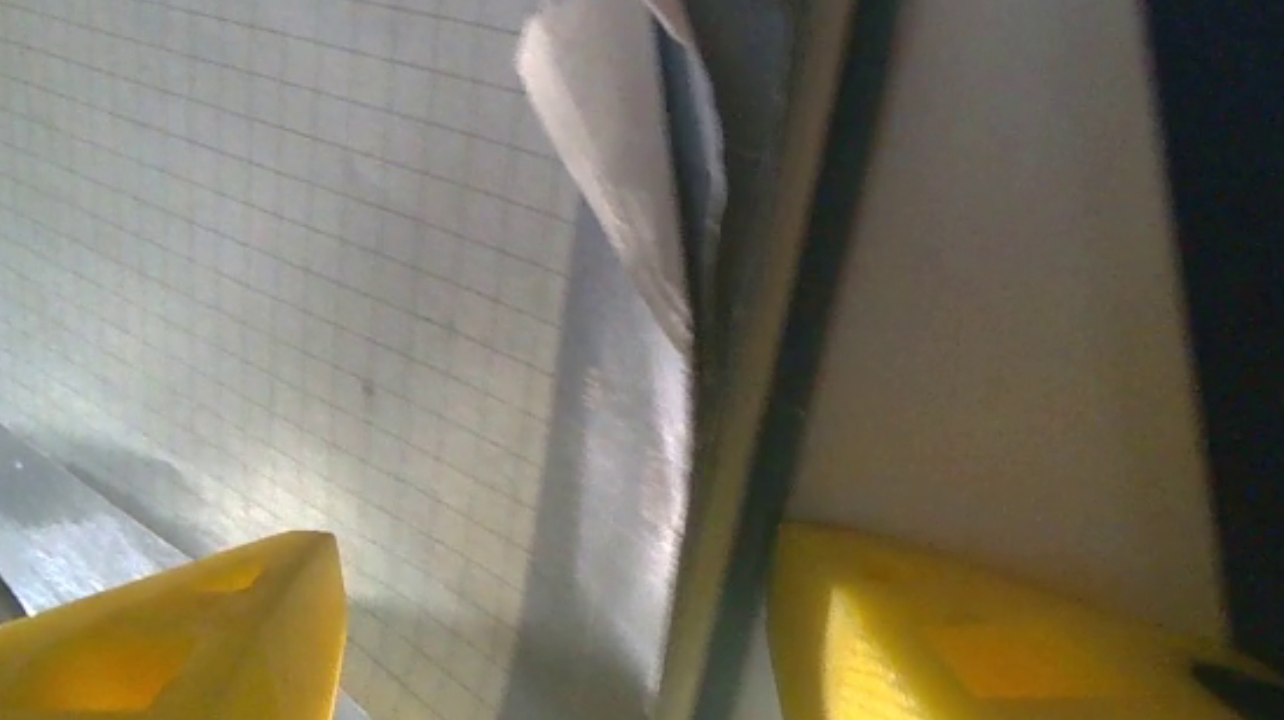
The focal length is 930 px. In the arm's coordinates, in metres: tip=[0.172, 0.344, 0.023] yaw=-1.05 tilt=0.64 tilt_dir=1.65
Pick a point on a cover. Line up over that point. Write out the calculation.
Cover: at (616, 97)
Going straight down, the gripper lands at: (556, 574)
Offset right in the image ≈ 0.010 m
Offset up in the image ≈ 0.048 m
Image right, in the arm's axes = (cos(yaw), sin(yaw)) = (cos(-1.05), sin(-1.05)) = (0.498, -0.867)
Image up, in the arm's axes = (-sin(yaw), cos(yaw)) = (0.867, 0.498)
Move = offset right * image right + offset up * image up = 0.010 * (0.498, -0.867) + 0.048 * (0.867, 0.498) = (0.047, 0.015) m
New position = tip + move = (0.172, 0.344) + (0.047, 0.015) = (0.219, 0.359) m
Distance to move = sqrt(0.047^2 + 0.015^2) = 0.049 m
Lined up before moving (within 0.02 m)? 0.049 >= 0.02, so no
